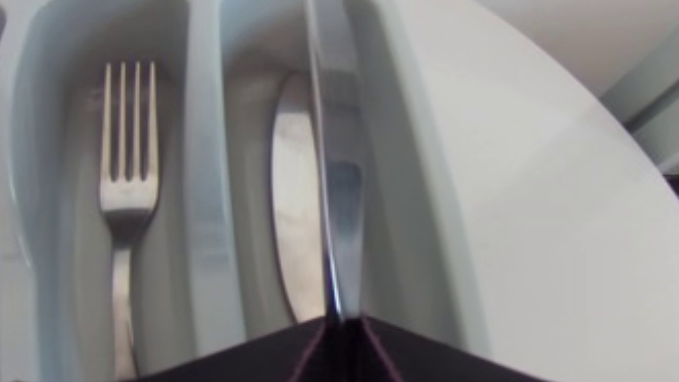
**Question:** What's the camera depth reading for the surface at (x=263, y=33)? (in millimeters)
**Answer:** 169 mm

**Question:** What's the camera depth reading for the surface at (x=1, y=25)? (in millimeters)
**Answer:** 122 mm

**Question:** What's the camera depth reading for the surface at (x=220, y=21)? (in millimeters)
**Answer:** 147 mm

**Question:** What's the camera depth reading for the surface at (x=282, y=261)? (in millimeters)
**Answer:** 163 mm

**Question:** What's the camera depth reading for the surface at (x=372, y=29)? (in millimeters)
**Answer:** 155 mm

